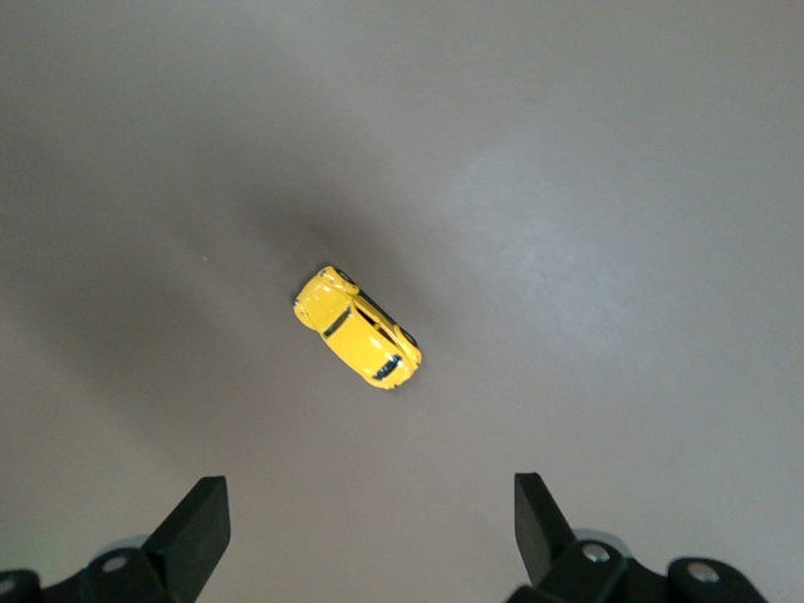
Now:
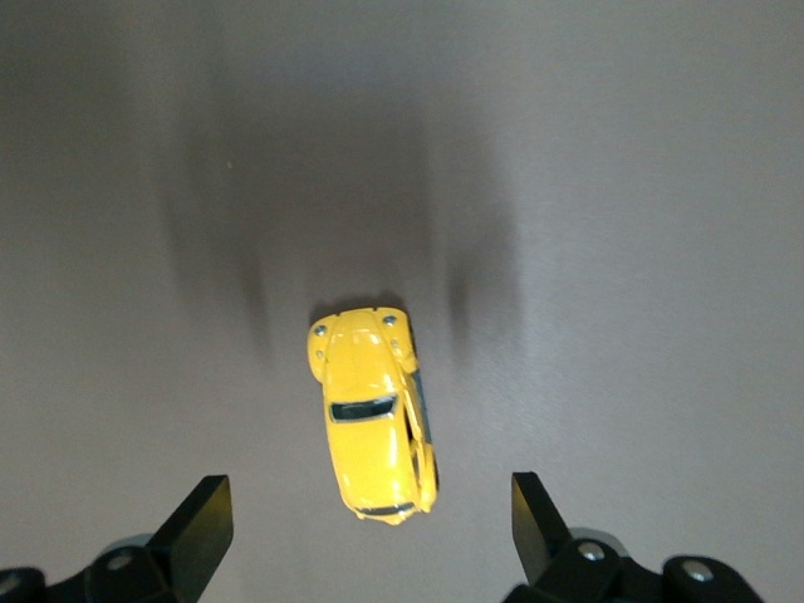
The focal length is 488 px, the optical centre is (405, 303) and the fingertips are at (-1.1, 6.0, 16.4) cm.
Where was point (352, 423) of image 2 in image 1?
[336, 332]
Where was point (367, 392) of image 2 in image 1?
[334, 314]
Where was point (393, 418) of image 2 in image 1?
[353, 316]
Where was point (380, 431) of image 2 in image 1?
[347, 326]
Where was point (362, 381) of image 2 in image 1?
[329, 311]
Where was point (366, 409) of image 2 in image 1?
[338, 321]
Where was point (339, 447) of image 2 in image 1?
[338, 347]
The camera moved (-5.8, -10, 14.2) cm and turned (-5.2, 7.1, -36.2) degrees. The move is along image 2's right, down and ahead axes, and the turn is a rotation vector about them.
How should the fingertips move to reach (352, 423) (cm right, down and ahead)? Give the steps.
In image 1: (336, 332)
Lens distortion: small
Corrected for the turn = (336, 332) rotated by (5.2, -7.1, 36.2) degrees = (286, 224)
Parallax in y = 224 − 423 = -199 px
Pixels from centre = 224 − 303 = -79 px
Depth = (focal length × move down − pixels from centre × move ahead) ÷ parallax = (488 × (-10) − (-79) × 14.2) ÷ (-199) = (-4880 − (-1121.8)) ÷ (-199) = -3758.2 ÷ (-199) = 18.9 cm
Right of the camera = (x − centre x) × depth ÷ focal length = (352 − 405) × 18.9 ÷ 488 = -2.1 cm
Down from the camera = (y − centre y) × depth ÷ focal length = (423 − 303) × 18.9 ÷ 488 = 4.6 cm
Offset = (right, down, depth) − fingertips = (-2.1, 4.6, 18.9) − (-1.1, 6.0, 16.4) = (-1.0, -1.4, 2.5) cm
Between the fingers? no
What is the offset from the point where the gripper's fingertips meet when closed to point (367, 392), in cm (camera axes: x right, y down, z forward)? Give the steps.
In image 1: (334, 314)
Lens distortion: small
Corrected for the turn = (334, 314) rotated by (5.2, -7.1, 36.2) degrees = (295, 208)
Parallax in y = 208 − 392 = -184 px
Pixels from centre = 208 − 303 = -95 px
Depth = (focal length × move down − pixels from centre × move ahead) ÷ parallax = (488 × (-10) − (-95) × 14.2) ÷ (-184) = (-4880 − (-1349)) ÷ (-184) = -3531 ÷ (-184) = 19.2 cm
Right of the camera = (x − centre x) × depth ÷ focal length = (367 − 405) × 19.2 ÷ 488 = -1.5 cm
Down from the camera = (y − centre y) × depth ÷ focal length = (392 − 303) × 19.2 ÷ 488 = 3.5 cm
Offset = (right, down, depth) − fingertips = (-1.5, 3.5, 19.2) − (-1.1, 6.0, 16.4) = (-0.4, -2.5, 2.8) cm
Between the fingers? no
